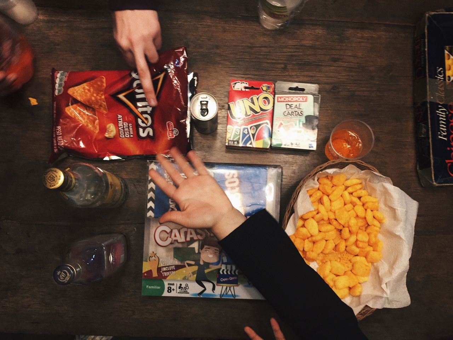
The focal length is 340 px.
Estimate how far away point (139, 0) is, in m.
0.640
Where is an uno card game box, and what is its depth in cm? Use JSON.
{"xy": [249, 113], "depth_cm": 71.4}
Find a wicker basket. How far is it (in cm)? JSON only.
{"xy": [311, 174], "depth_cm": 66.7}
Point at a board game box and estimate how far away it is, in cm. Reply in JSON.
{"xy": [188, 245], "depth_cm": 70.2}
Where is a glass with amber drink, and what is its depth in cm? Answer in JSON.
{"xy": [349, 140], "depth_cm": 71.6}
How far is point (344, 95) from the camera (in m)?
0.731
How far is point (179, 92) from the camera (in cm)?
71.4
